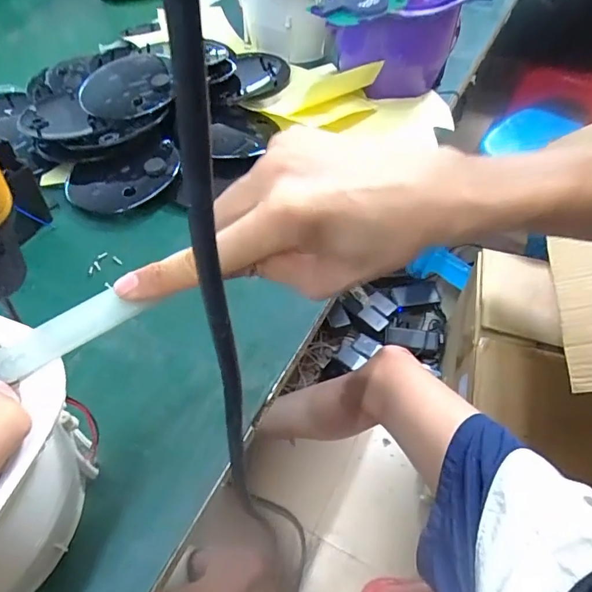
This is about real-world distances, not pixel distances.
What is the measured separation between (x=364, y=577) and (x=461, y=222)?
88.8 cm

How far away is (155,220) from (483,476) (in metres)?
0.46

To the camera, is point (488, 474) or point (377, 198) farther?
point (488, 474)

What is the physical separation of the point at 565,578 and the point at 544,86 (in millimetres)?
1186

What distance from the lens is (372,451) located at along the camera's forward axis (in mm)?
1020

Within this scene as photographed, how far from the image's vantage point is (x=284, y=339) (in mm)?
317

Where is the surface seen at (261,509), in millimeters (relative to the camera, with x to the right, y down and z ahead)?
(-69, 421, 923)

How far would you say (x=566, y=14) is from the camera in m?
1.00

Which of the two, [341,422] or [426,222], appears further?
[341,422]

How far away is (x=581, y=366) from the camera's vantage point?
1.736 ft

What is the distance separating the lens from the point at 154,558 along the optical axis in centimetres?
24.1

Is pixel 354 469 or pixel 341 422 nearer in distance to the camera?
pixel 341 422

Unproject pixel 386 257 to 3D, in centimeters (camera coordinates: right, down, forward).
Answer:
(4.1, -1.8, 21.0)

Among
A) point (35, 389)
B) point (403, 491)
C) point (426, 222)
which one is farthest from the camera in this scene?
point (403, 491)

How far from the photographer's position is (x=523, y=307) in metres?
0.87

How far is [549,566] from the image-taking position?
0.44 m

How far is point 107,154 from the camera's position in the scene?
0.41m

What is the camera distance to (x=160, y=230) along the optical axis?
15.06 inches

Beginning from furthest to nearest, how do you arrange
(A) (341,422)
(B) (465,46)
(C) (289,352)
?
(A) (341,422) → (B) (465,46) → (C) (289,352)

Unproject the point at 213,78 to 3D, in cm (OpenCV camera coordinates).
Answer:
(-8.4, -22.3, 46.1)

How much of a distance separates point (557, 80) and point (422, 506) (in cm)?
110.2

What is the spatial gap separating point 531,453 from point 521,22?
0.88m

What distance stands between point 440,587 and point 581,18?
117.0 centimetres
